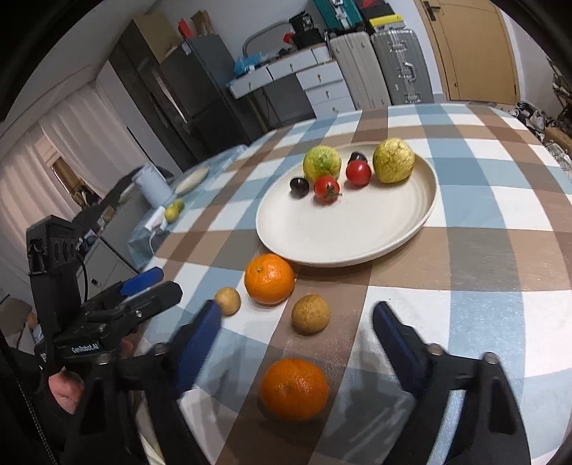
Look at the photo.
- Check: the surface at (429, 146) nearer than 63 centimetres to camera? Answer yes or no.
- Yes.
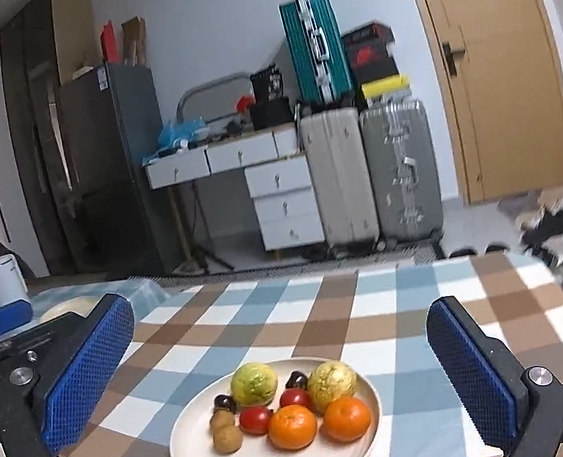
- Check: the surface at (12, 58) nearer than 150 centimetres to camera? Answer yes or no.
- No.
